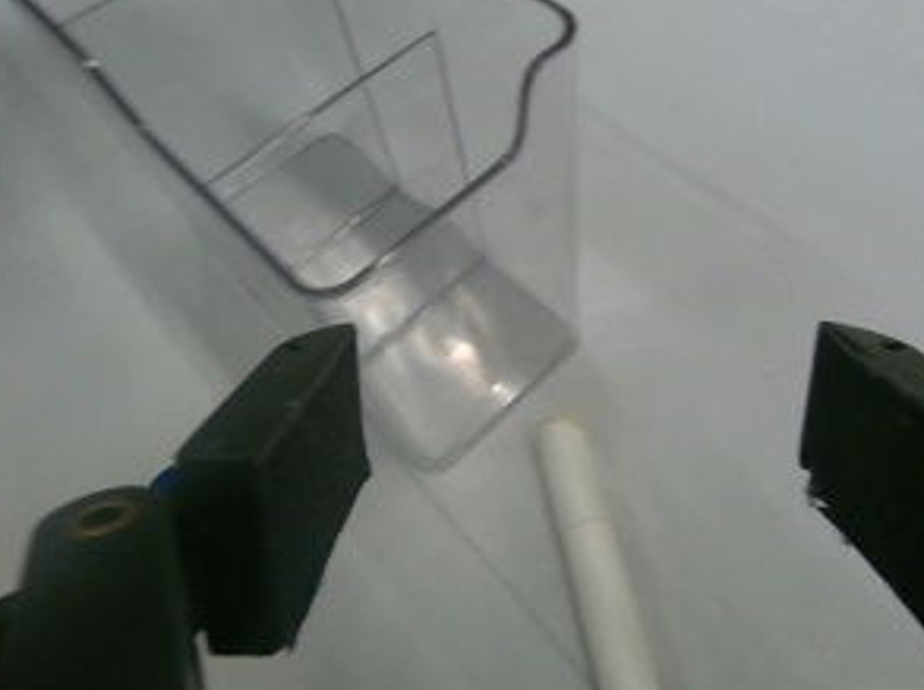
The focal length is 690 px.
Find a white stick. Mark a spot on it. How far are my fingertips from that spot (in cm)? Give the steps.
Where the fingertips would meet: at (576, 369), depth ~ 11.2 cm
White stick: at (600, 581), depth ~ 15.3 cm
Ahead = object depth - fingertip depth = 15.3 - 11.2 = 4.1 cm
Right of the fingertips ~ 0.9 cm
Down from the fingertips ~ 5.0 cm
Straight-line distance = sqrt(ahead**2 + right**2 + down**2) = sqrt(4.1**2 + 0.9**2 + 5.0**2) = 6.5 cm
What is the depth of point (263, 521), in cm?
6.6
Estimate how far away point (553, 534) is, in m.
0.17
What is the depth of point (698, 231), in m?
0.21
